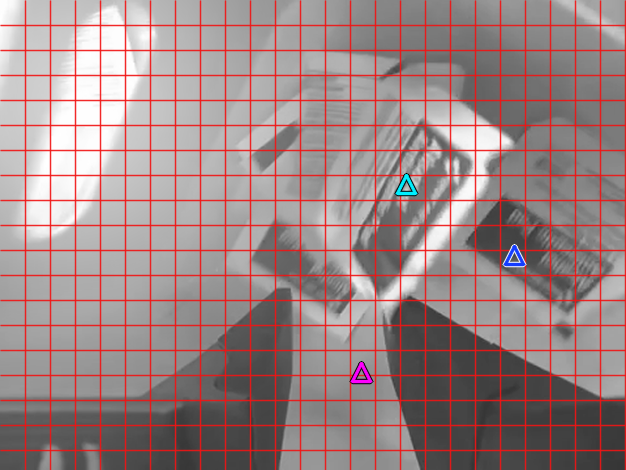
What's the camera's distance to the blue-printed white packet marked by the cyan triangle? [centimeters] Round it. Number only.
10

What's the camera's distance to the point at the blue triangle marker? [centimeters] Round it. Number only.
13

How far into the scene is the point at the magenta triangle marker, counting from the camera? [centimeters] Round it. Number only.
16

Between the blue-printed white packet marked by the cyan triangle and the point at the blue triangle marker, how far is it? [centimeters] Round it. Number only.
6

